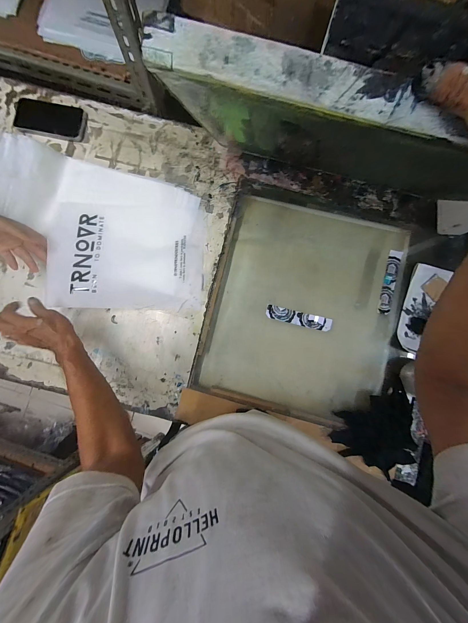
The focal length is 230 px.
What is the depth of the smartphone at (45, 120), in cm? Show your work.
Edge pixels: (15, 113), (86, 126)
Actual span across the line of sight ≈ 17.9 cm
Span in the image = √((86 − 15)² + (126 − 113)²) = 72 px
Depth = focal length × actual span ÷ span in the image = 230 × 17.9 ÷ 72 = 57.2 cm
